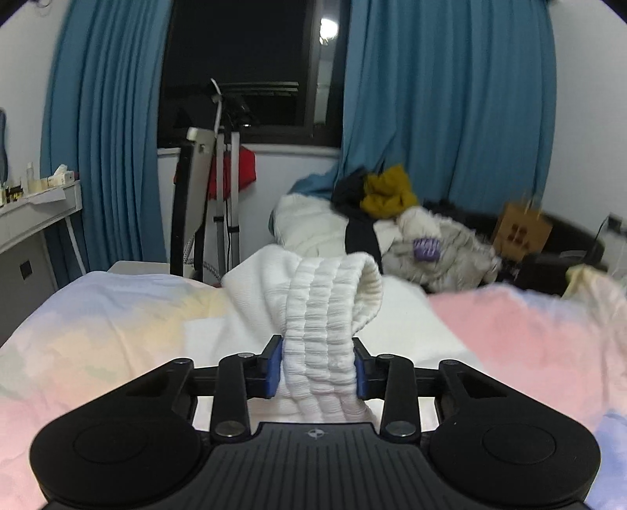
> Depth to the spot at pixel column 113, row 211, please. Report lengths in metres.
1.348 metres.
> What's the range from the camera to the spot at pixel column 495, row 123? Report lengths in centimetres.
127.7 centimetres.
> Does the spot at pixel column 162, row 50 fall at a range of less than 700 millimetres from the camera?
No.
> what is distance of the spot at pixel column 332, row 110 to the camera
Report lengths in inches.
55.6 inches.
